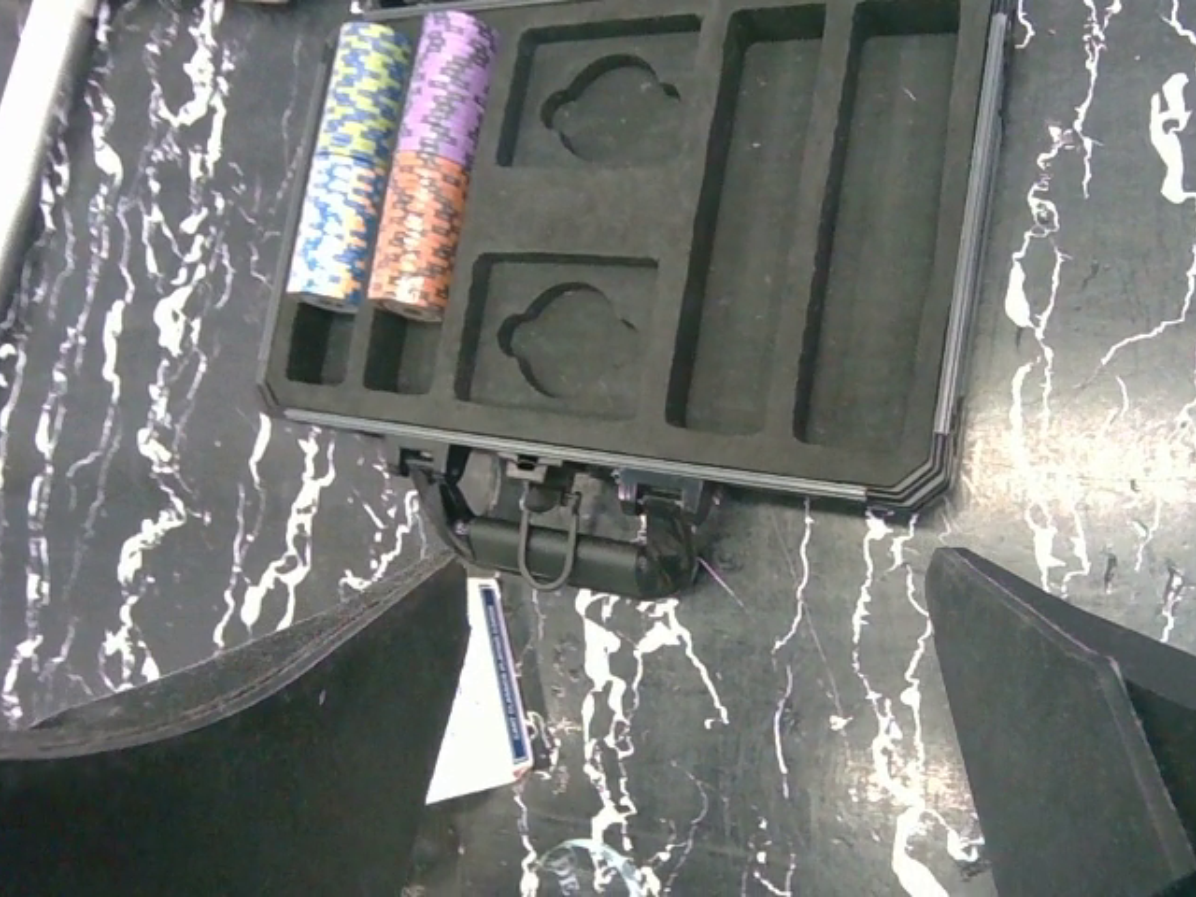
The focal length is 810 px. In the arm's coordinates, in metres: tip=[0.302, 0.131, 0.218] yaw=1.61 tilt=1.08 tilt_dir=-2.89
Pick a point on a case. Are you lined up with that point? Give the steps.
Case: pixel (699, 335)
Where the gripper would land if it went straight down: (865, 572)
Gap right in the image: about -0.058 m
Gap up in the image: about 0.097 m
Image right, in the arm's axes = (cos(yaw), sin(yaw)) = (cos(1.61), sin(1.61)) = (-0.039, 0.999)
Image up, in the arm's axes = (-sin(yaw), cos(yaw)) = (-0.999, -0.039)
Move = gap right * image right + gap up * image up = -0.058 * (-0.039, 0.999) + 0.097 * (-0.999, -0.039) = (-0.095, -0.062) m
Target = tip + move = (0.302, 0.131) + (-0.095, -0.062) = (0.207, 0.069) m
Distance to move = sqrt((-0.095)^2 + (-0.062)^2) = 0.113 m
Lined up (within 0.02 m)? 0.113 >= 0.02, so no
